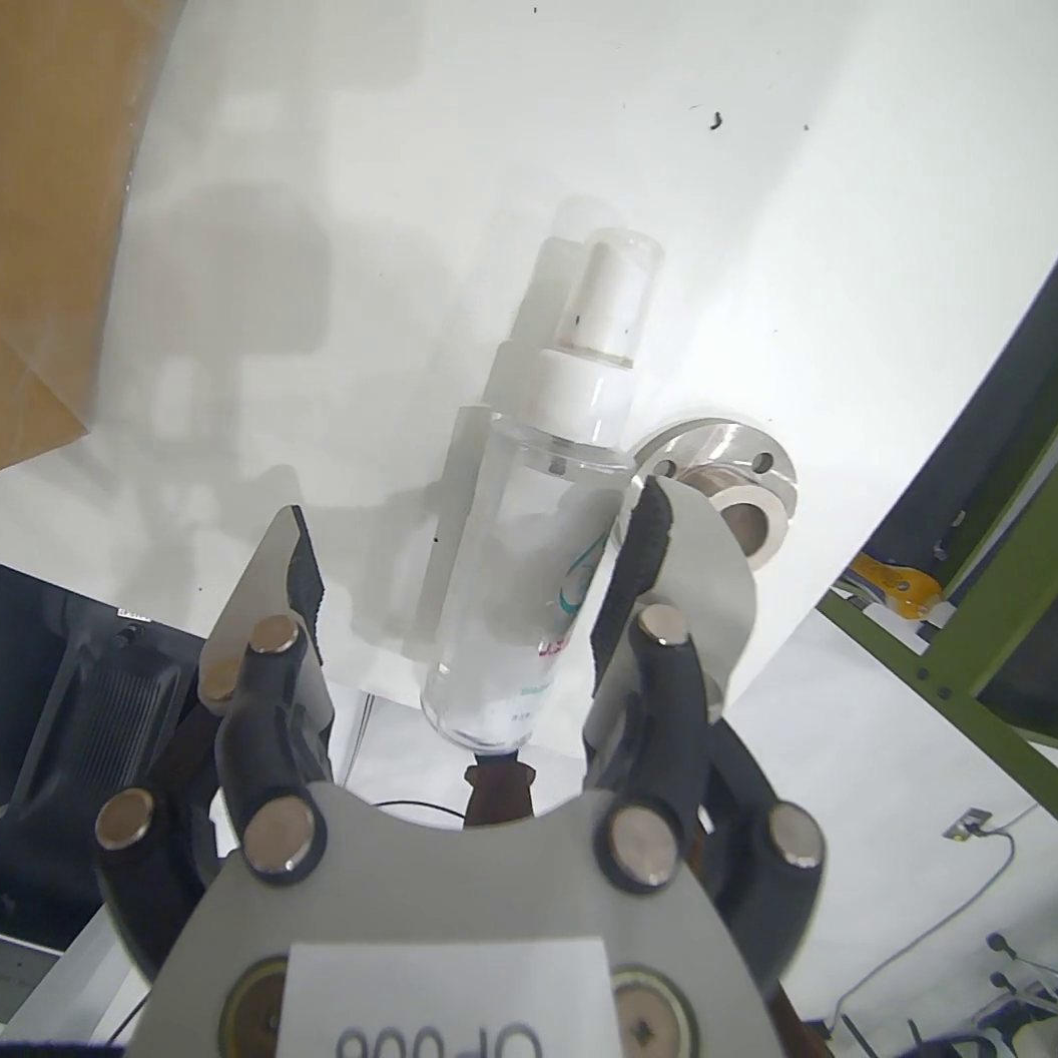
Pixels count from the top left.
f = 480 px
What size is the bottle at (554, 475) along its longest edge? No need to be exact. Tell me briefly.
Measured end to end, the bottle at (554, 475) is approximately 15 centimetres.
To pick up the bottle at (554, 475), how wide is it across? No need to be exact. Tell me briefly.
To fit around the bottle at (554, 475), the fingers should spread 4 centimetres.
